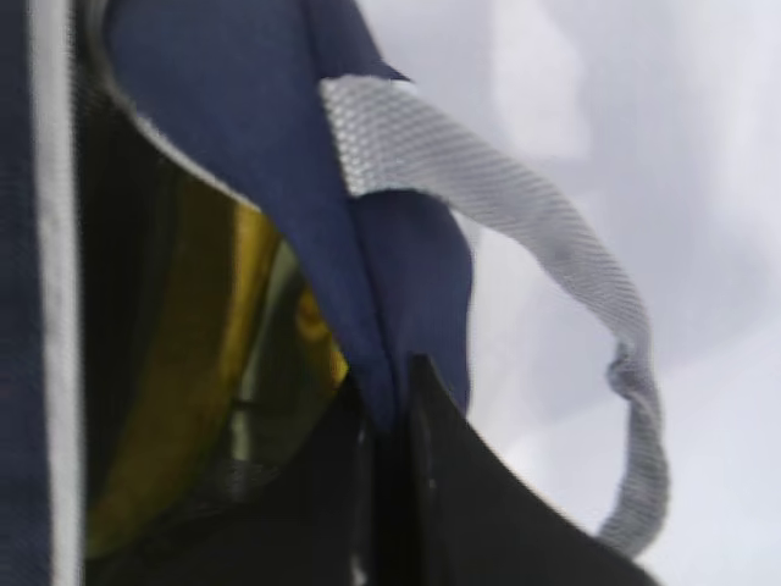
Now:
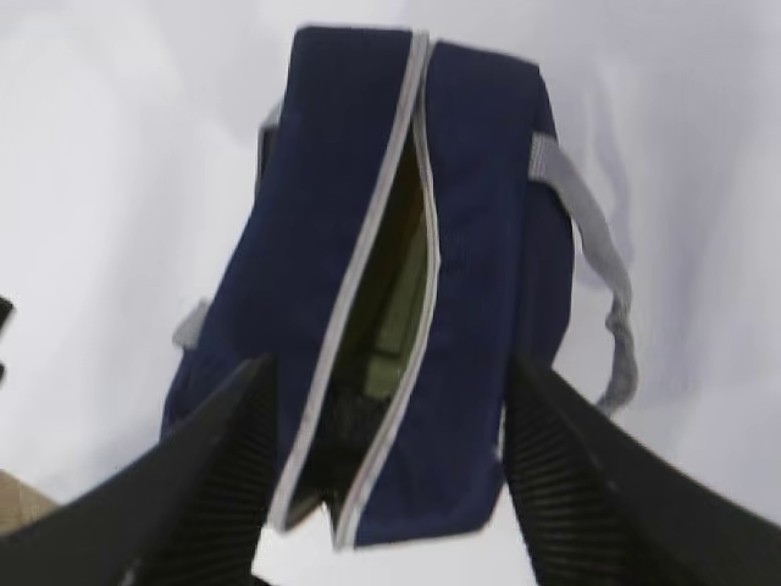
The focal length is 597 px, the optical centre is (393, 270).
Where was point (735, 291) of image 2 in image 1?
[747, 235]
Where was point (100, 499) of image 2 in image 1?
on the gripper
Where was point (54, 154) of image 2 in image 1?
out of view
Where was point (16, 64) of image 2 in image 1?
out of view
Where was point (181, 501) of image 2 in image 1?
on the gripper
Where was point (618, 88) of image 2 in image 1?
out of view
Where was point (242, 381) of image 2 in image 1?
on the gripper
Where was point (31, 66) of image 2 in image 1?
out of view
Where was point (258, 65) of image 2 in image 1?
out of view
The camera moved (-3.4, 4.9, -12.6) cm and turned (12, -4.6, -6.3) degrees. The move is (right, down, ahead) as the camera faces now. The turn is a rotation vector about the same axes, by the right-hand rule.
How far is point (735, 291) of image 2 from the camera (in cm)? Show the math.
In image 1: (747, 235)
Lens distortion: small
With the camera's turn undone = (747, 235) rotated by (-12, 4.6, 6.3) degrees = (817, 407)
Parallax in y = 407 − 291 = 116 px
Pixels from centre = 407 − 270 = 137 px
Depth = (focal length × move down − pixels from centre × move ahead) ÷ parallax = (597 × 4.9 − 137 × (-12.6)) ÷ 116 = (2925.3 − (-1726.2)) ÷ 116 = 4651.5 ÷ 116 = 40.1 cm
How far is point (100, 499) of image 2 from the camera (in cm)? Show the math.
In image 1: it moves with the camera, so can't triangulate
Depth ≈ 7.2 cm
